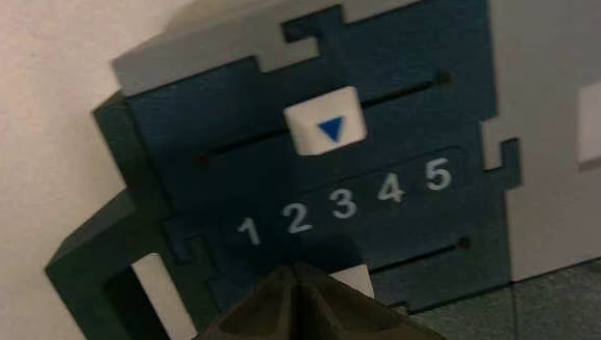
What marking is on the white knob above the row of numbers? It has a blue triangle on it.
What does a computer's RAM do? It temporarily holds the data and programs that the computer is currently using.
Estimate how far from the lens the twin top slider at 325,122 is. [metres] 0.113
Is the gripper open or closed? It looks closed.
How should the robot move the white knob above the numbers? Grip it gently by its sides and slide it along the line of its slot, without pulling it upwards.
